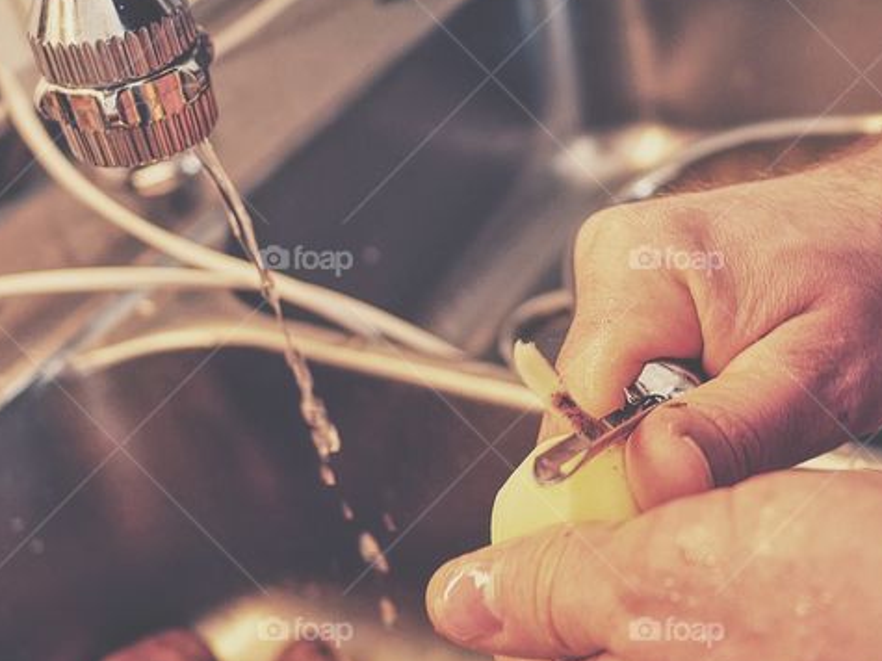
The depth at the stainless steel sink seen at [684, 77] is 113.9 centimetres.
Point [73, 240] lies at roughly 89.8 centimetres from the camera.
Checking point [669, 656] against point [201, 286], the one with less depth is point [669, 656].
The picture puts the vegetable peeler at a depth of 62.2 centimetres.
